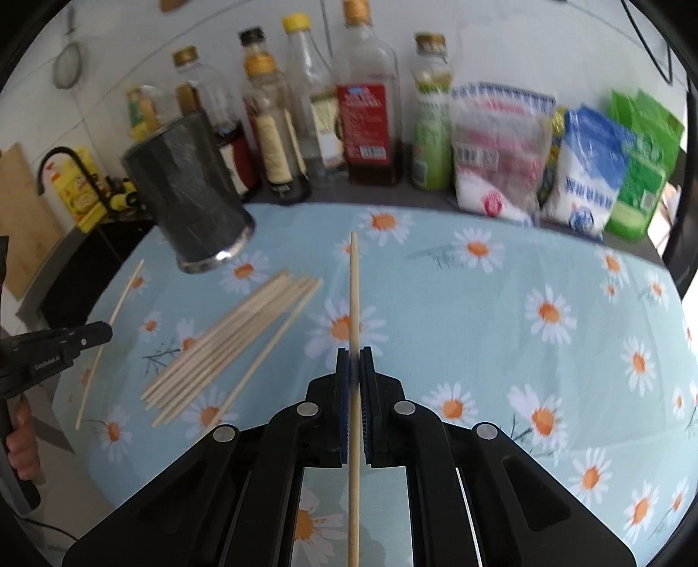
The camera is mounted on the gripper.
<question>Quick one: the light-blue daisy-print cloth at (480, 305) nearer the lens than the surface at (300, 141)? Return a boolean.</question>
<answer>true</answer>
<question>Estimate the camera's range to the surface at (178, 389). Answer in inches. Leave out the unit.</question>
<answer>7.5</answer>
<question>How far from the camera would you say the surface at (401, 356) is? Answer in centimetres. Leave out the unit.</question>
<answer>19.4</answer>
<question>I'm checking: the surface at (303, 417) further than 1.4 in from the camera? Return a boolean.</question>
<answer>true</answer>
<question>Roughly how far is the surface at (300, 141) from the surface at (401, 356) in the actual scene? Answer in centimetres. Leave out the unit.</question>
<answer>27.1</answer>
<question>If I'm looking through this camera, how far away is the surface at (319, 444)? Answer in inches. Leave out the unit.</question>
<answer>2.7</answer>
